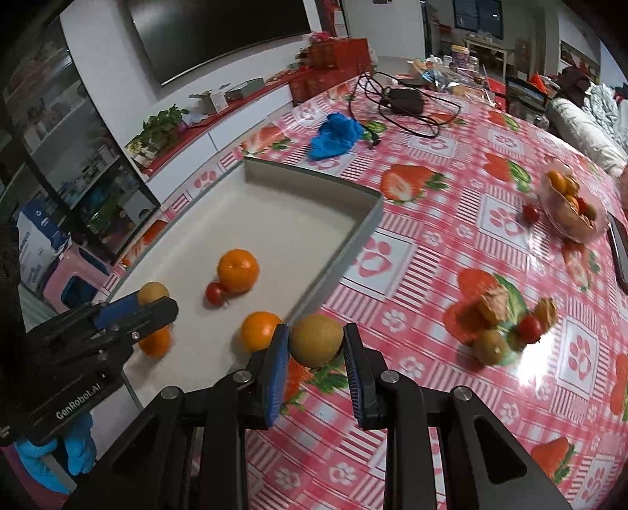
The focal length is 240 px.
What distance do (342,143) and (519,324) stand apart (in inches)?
12.26

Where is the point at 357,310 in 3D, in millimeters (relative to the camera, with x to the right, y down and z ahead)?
(33, 34, 191)

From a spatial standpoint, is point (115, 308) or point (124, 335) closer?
point (124, 335)

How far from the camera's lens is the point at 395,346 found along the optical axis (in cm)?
16.9

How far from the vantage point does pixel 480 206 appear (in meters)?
0.225

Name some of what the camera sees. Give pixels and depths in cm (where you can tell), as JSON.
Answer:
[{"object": "dark phone", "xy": [620, 251]}, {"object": "blue glove", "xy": [336, 133], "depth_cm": 33.4}, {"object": "loose tomato", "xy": [531, 214]}]

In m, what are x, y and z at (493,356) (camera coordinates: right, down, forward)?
(0.124, 0.062, 0.128)

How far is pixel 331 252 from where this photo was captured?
225 mm

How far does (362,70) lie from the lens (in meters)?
1.969

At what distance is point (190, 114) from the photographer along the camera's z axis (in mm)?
1360

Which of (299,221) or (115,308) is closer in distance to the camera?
(115,308)

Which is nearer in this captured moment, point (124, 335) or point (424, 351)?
point (124, 335)

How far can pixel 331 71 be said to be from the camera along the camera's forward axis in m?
1.660

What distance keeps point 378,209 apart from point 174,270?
9.29 inches

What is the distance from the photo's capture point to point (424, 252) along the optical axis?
0.680ft

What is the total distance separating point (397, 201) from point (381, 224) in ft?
0.131

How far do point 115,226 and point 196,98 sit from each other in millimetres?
1102

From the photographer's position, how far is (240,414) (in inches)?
2.34
